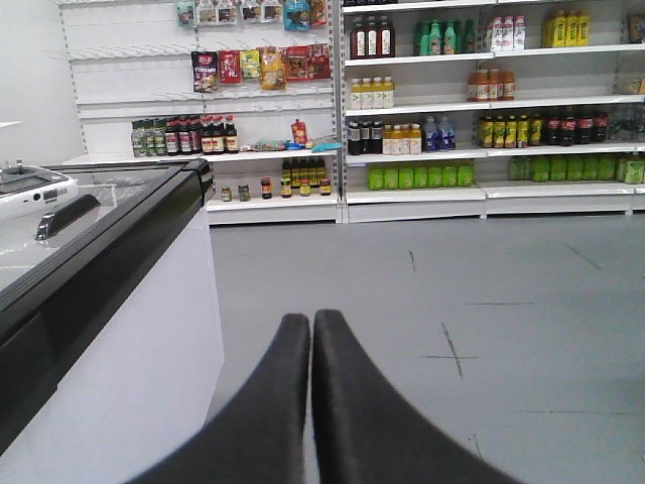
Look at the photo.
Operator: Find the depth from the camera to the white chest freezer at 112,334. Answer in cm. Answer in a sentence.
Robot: Relative to the camera, the white chest freezer at 112,334 sits at a depth of 60.3 centimetres.
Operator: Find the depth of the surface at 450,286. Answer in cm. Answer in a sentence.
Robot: Relative to the camera, the surface at 450,286 sits at a depth of 227.7 centimetres.
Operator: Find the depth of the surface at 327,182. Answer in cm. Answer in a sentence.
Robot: Relative to the camera, the surface at 327,182 sits at a depth of 333.1 centimetres.
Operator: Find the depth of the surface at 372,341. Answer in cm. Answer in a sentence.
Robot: Relative to the camera, the surface at 372,341 sits at a depth of 187.1 centimetres.
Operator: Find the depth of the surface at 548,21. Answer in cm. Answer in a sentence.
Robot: Relative to the camera, the surface at 548,21 sits at a depth of 304.7 centimetres.
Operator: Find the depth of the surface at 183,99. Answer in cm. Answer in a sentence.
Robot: Relative to the camera, the surface at 183,99 sits at a depth of 338.4 centimetres.
